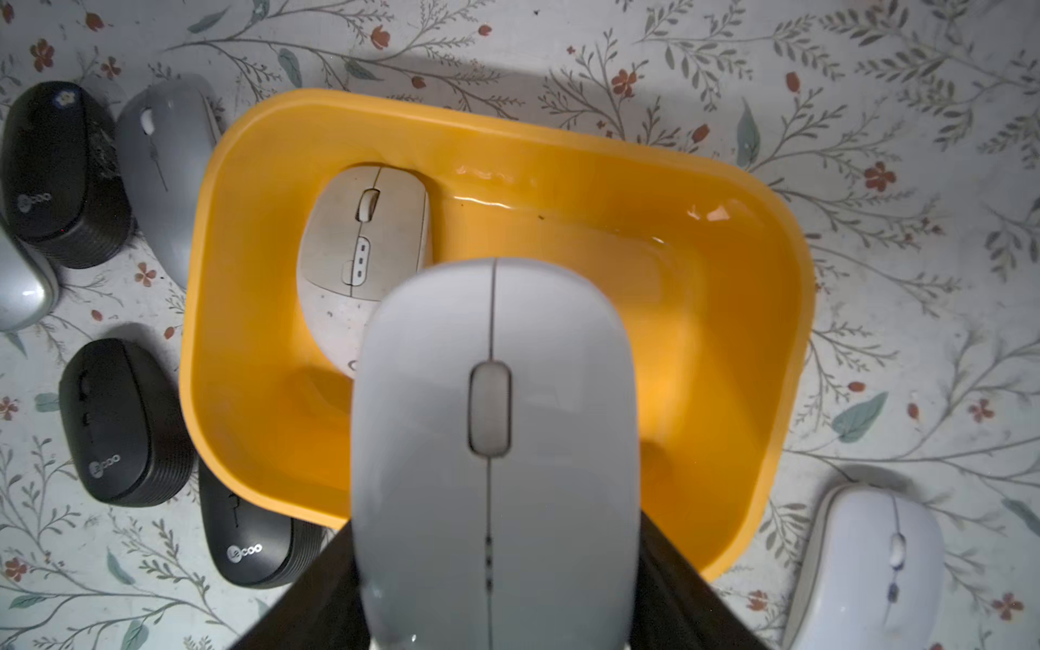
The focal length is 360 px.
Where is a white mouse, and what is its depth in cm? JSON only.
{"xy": [366, 249], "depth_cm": 17.5}
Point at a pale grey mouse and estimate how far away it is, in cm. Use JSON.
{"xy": [168, 131], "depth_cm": 19.8}
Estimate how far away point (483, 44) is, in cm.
20.3
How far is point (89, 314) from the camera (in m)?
0.234
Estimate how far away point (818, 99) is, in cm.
19.2
